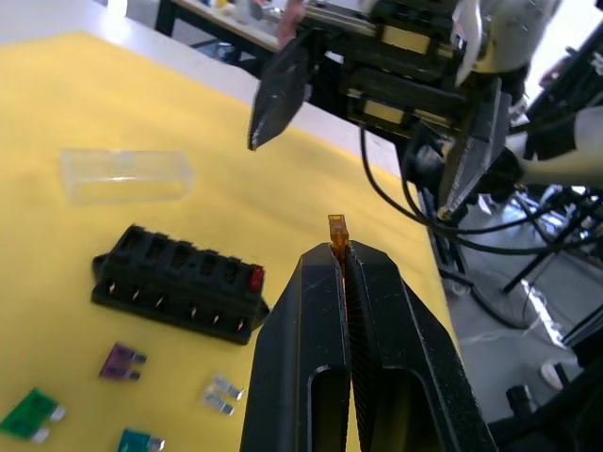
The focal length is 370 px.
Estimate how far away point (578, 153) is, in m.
0.319
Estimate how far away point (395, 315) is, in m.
0.065
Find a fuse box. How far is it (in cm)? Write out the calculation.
Pixel: (179, 282)
Edges: (169, 324), (192, 244)
Size in pixels = sqrt((192 - 169)^2 + (324 - 244)^2) = 83 px
Real size: about 4.9 cm
Depth = focal length * real size / size in pixels = 370 * 4.9 / 83 = 21.8 cm
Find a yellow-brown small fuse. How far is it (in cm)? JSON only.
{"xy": [336, 230], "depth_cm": 9.9}
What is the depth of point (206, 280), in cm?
21.2
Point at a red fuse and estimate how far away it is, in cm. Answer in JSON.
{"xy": [255, 277], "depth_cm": 22.5}
